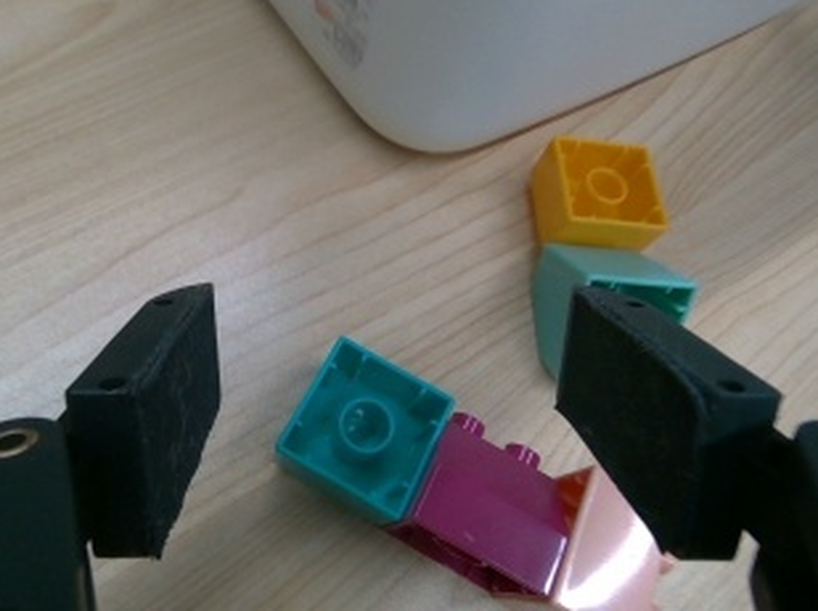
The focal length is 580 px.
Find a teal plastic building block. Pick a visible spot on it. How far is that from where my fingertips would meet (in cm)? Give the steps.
Where the fingertips would meet: at (383, 332), depth ≈ 11.4 cm
Teal plastic building block: at (369, 419), depth ≈ 13.0 cm
Forward = object depth - fingertip depth = 13.0 - 11.4 = 1.6 cm
Right of the fingertips ≈ -0.2 cm
Down from the fingertips ≈ 2.1 cm
Total distance = √(forward² + right² + down²) = √(1.6² + (-0.2)² + 2.1²) = 2.6 cm
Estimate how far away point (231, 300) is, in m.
0.17
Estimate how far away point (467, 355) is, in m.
0.17
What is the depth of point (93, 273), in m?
0.16
